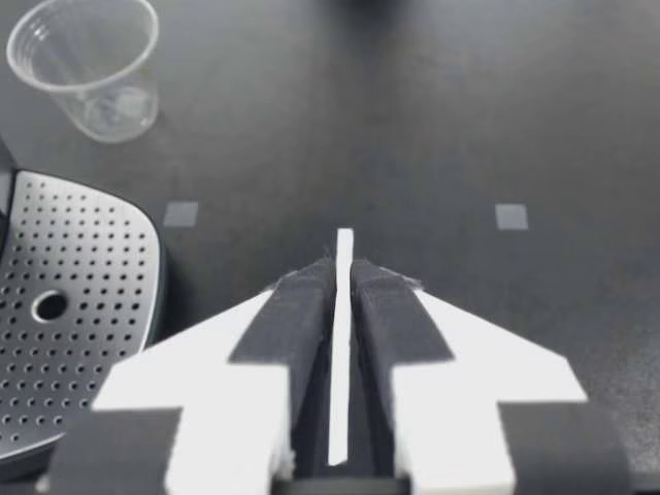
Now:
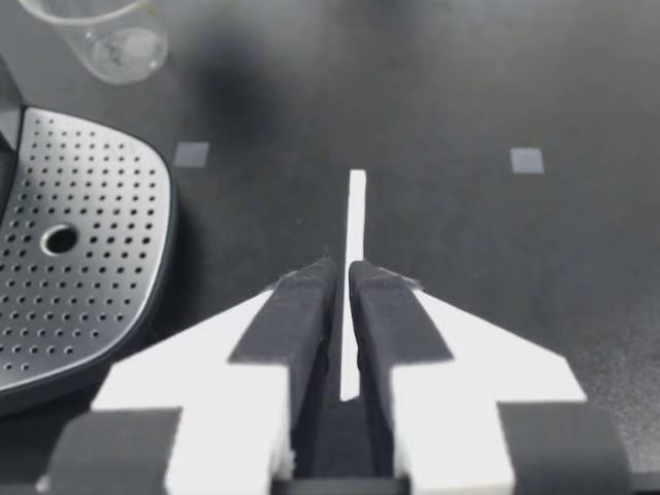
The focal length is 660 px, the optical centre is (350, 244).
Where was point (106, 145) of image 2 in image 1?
[97, 209]
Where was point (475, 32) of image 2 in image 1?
[459, 87]
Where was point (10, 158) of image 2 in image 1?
[2, 223]
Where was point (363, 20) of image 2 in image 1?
[349, 76]
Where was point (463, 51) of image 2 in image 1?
[447, 106]
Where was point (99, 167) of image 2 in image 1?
[90, 231]
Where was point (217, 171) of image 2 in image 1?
[206, 231]
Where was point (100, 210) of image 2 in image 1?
[91, 275]
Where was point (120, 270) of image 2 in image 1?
[110, 336]
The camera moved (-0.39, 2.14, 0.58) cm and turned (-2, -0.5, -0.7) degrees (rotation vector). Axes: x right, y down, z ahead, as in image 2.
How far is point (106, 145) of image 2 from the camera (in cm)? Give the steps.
In image 1: (97, 209)
Lens distortion: small
Without the rotation = (97, 209) rotated by (2, 0.5, 0.7) degrees = (104, 183)
Shift in y = 183 − 145 = 38 px
Pixels from centre = 183 − 244 = -61 px
Depth = (focal length × move down − pixels from centre × move ahead) / shift = (660 × 2.14 − (-61) × 0.58) / 38 = (1412.4 − (-35.38)) / 38 = 1447.78 / 38 = 38.1 cm
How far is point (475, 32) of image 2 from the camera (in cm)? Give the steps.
In image 1: (459, 87)
Lens distortion: small
Without the rotation = (459, 87) rotated by (2, 0.5, 0.7) degrees = (468, 64)
Shift in y = 64 − 32 = 32 px
Pixels from centre = 64 − 244 = -180 px
Depth = (focal length × move down − pixels from centre × move ahead) / shift = (660 × 2.14 − (-180) × 0.58) / 32 = (1412.4 − (-104.4)) / 32 = 1516.8 / 32 = 47.4 cm
